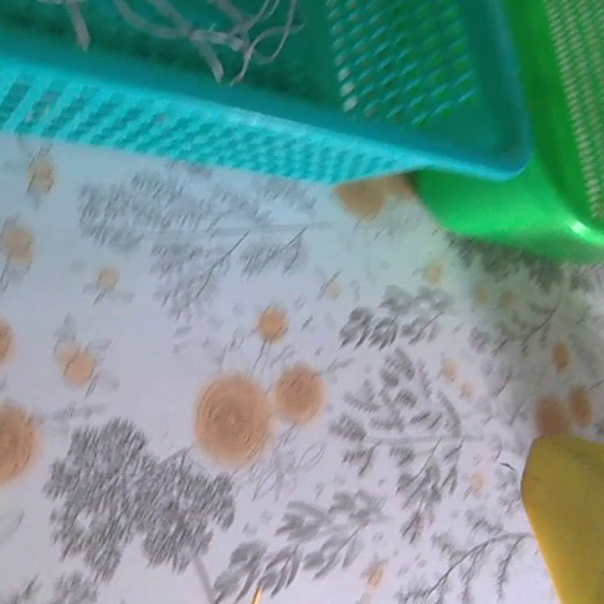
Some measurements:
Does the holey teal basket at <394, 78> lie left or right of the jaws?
Pretty sure it's right.
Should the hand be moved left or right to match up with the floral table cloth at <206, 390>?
Left for the floral table cloth at <206, 390>.
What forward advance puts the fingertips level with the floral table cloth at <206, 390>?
That'd be 14.6 cm.
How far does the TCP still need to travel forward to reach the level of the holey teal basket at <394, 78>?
It's 27.4 cm.
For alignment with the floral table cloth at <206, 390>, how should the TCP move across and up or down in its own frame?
It's 1.1 cm left and 9.9 cm down.
